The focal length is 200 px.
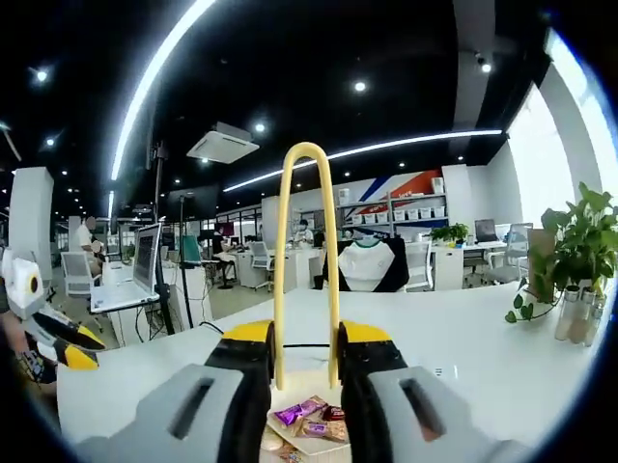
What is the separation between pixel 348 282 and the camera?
1.04m

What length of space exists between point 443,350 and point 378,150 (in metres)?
4.46

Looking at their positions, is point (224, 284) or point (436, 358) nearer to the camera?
point (436, 358)

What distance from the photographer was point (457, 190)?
365.1 centimetres

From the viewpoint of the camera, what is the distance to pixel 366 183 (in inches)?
199.41

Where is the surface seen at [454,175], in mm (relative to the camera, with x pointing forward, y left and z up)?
(3709, -3464, 1289)

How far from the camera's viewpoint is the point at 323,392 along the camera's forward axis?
0.28m

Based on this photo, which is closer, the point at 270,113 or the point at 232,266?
the point at 270,113

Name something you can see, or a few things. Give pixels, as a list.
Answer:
- container [306, 444]

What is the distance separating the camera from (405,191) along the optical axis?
14.700 ft

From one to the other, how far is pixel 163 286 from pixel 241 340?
2.648 feet

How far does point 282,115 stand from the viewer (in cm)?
277.5

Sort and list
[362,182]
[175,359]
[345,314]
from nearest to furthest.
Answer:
[175,359] < [345,314] < [362,182]

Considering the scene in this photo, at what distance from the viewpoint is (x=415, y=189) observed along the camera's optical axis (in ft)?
14.22

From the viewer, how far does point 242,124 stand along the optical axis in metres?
2.89

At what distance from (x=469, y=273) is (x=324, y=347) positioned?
3.54 m

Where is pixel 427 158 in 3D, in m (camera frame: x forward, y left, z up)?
(4.077, -2.929, 1.731)

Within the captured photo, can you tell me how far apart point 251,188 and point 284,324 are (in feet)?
16.83
